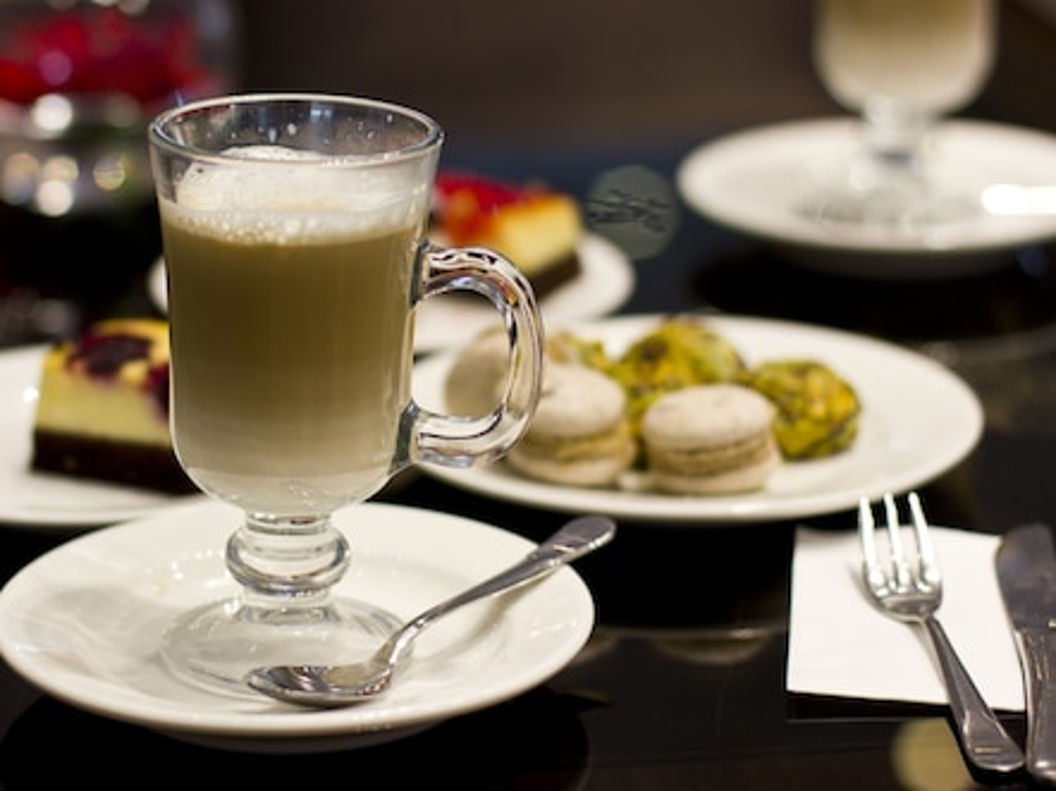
Prompt: What's the actual width across the glass mug of latte near (x=307, y=354), in inches? No need to be exact. Leave out the unit.
Response: 4

Prompt: What's the end-to-end length of the glass mug of latte near (x=307, y=354), in inches? No need to be exact. Leave out the unit.
Response: 6

Prompt: What's the camera's distance to the glass mug of latte near (x=307, y=354), in inches? No need to be exact. Leave out the unit.
Response: 36

Prompt: distance from camera to the silver teaspoon near (x=400, y=646), in inches? No need to be exact. Leave out the unit.
Response: 36

